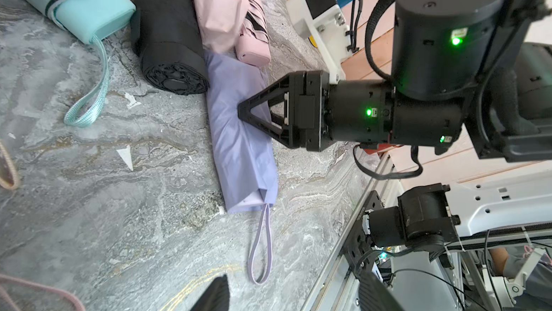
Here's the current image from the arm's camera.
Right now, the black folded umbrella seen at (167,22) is 0.231m from the gripper tips.
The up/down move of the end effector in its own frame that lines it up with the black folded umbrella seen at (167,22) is 0.086m up.
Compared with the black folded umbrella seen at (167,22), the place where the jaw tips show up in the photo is lower.
